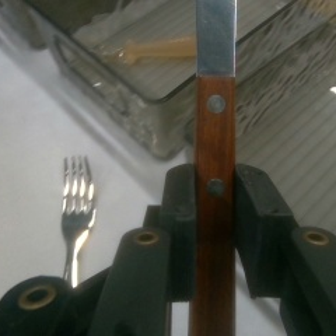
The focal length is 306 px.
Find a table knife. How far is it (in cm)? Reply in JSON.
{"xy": [215, 126], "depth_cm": 8.4}
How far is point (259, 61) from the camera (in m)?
0.254
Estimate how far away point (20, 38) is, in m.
0.315
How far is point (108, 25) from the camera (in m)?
0.304
